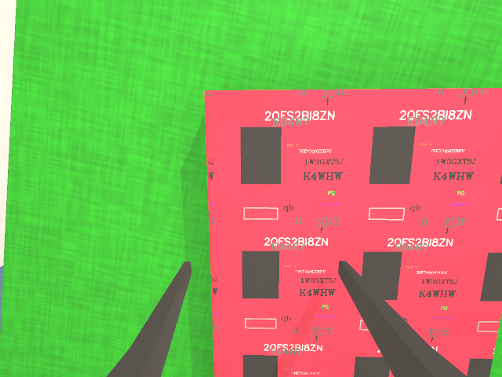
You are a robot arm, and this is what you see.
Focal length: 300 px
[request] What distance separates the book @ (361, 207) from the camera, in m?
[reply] The depth is 0.13 meters.
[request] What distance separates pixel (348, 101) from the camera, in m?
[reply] The depth is 0.13 meters.
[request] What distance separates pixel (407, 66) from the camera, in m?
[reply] The depth is 0.14 meters.
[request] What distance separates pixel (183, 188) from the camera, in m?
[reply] The depth is 0.16 meters.
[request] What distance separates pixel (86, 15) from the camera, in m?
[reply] The depth is 0.14 meters.
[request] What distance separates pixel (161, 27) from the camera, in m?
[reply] The depth is 0.14 meters.
